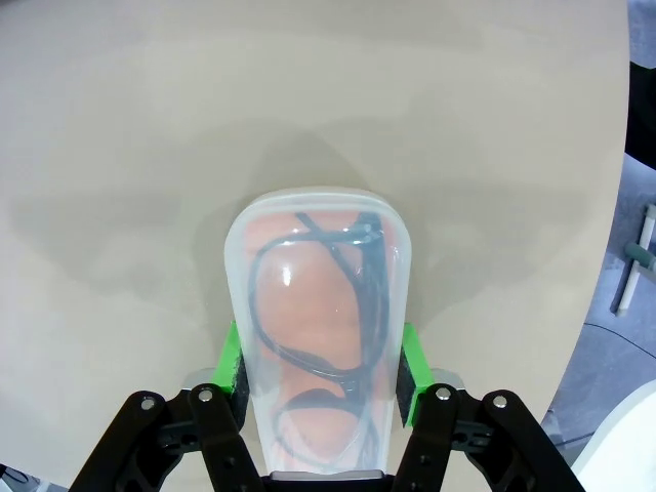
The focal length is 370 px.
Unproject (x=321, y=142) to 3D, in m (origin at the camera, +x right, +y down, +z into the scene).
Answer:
(-0.003, -0.039, 0.129)

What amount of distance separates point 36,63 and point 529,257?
0.236m

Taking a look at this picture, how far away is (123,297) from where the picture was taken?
15.1cm

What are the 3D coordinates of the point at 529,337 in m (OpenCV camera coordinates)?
(0.106, 0.045, 0.172)

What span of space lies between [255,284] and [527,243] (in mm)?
118

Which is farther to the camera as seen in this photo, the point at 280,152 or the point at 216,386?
the point at 280,152

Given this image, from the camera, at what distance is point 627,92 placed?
4.76 inches

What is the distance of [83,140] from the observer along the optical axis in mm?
122

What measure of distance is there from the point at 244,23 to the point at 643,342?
1959mm

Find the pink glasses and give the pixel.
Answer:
(316, 309)

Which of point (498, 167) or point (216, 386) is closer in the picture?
point (216, 386)

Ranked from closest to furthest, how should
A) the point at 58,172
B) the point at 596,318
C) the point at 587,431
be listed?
1. the point at 58,172
2. the point at 596,318
3. the point at 587,431

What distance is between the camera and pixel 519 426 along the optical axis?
8.4cm

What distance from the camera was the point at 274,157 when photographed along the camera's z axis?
13.1 cm

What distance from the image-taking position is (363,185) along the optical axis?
0.447 ft

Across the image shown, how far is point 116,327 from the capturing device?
0.157 metres

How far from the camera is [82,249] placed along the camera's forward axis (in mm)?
140

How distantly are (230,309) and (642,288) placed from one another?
5.498 feet
